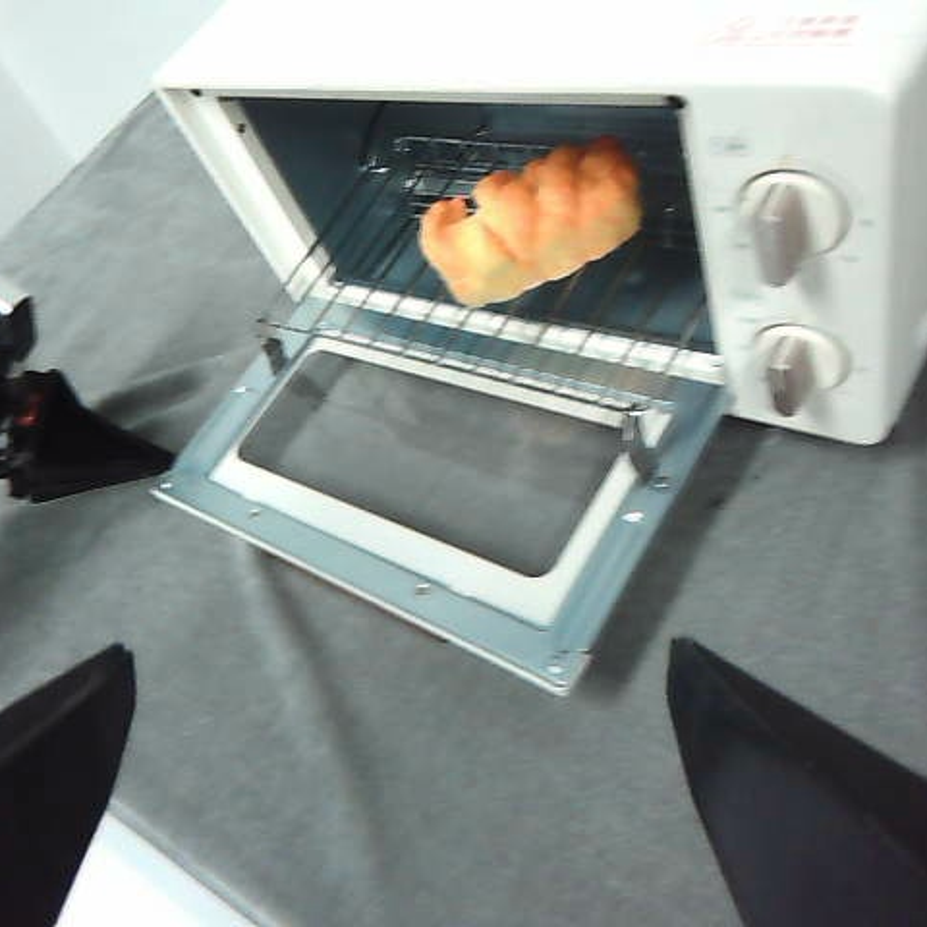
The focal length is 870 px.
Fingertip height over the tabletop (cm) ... 26.4
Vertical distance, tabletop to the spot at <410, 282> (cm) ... 5.2
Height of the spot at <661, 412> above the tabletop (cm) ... 3.1
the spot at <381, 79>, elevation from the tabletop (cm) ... 20.6
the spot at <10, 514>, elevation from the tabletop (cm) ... 0.0
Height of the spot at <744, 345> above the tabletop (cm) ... 8.2
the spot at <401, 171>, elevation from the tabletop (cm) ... 8.7
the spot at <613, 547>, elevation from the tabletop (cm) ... 2.6
